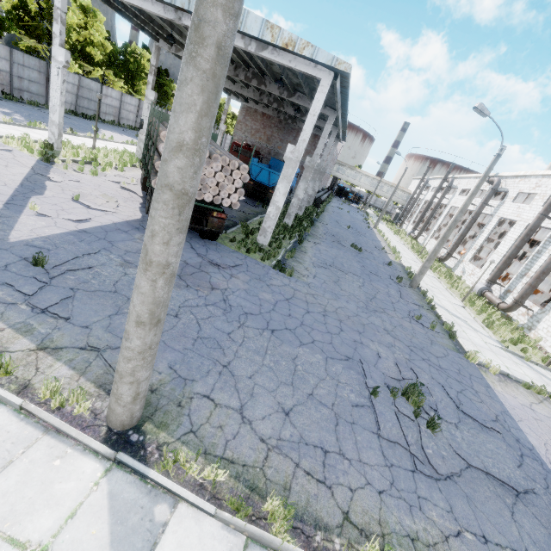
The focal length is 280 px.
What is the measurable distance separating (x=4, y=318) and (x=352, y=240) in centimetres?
2360

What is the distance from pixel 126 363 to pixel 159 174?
95.0 inches

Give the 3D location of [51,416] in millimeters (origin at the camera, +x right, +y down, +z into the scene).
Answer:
(-3064, 1923, 3764)

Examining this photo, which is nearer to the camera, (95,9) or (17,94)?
(17,94)

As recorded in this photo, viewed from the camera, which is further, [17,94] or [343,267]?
[17,94]

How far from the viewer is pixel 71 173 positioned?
42.4 ft

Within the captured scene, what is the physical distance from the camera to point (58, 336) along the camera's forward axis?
199 inches

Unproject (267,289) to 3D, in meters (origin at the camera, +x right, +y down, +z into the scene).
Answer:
(-0.29, 0.51, 9.91)

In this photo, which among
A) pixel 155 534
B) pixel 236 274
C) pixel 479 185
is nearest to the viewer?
pixel 155 534

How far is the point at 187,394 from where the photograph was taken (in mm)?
4996

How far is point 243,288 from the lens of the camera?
930 centimetres

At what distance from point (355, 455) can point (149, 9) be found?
58.9 ft

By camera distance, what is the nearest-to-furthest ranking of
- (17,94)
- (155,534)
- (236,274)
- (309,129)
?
(155,534) → (236,274) → (309,129) → (17,94)

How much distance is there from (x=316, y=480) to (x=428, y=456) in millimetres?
2778

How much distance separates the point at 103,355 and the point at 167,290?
2837 millimetres

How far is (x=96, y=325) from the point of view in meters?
5.61

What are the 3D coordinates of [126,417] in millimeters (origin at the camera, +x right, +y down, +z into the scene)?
(-2158, 2059, 3980)

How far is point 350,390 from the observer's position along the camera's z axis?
678 centimetres

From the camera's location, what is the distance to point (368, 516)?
14.1 feet

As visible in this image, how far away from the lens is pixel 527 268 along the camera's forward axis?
21.2 metres

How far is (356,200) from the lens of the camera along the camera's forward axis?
77.4 metres

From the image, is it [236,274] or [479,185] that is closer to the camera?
[236,274]

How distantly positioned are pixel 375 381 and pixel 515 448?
3930 millimetres
